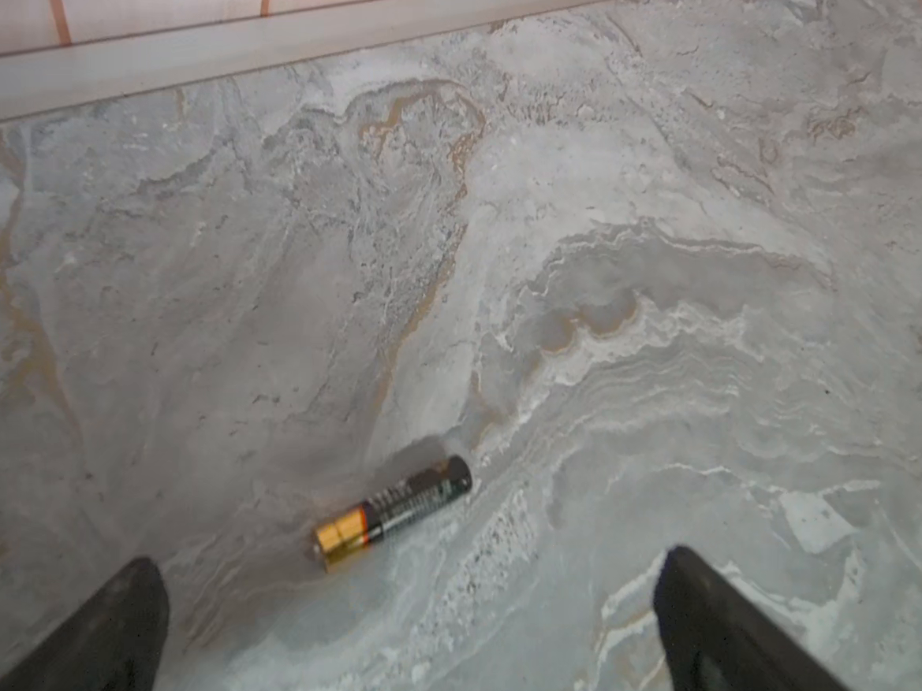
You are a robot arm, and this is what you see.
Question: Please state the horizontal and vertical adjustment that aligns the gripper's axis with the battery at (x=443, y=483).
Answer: 1.1 centimeters right; 2.3 centimeters down

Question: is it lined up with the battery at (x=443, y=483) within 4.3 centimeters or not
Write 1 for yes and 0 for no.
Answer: 1

